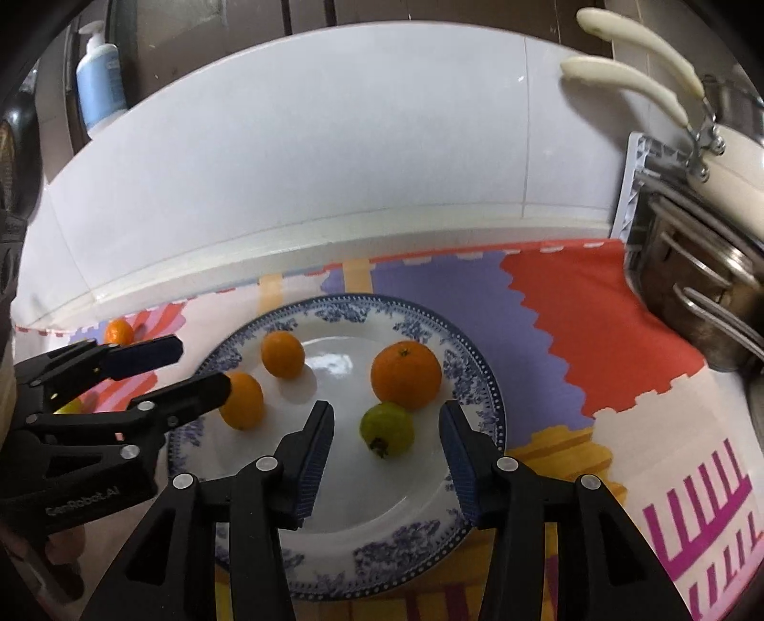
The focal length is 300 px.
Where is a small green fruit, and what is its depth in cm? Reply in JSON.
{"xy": [386, 425], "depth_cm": 13.6}
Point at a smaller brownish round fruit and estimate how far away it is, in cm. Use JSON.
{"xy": [282, 354], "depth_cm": 18.5}
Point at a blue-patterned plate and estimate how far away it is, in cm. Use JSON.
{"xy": [386, 520], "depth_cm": 12.1}
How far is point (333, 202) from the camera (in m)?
0.25
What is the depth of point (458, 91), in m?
0.19
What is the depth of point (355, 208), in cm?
26.0
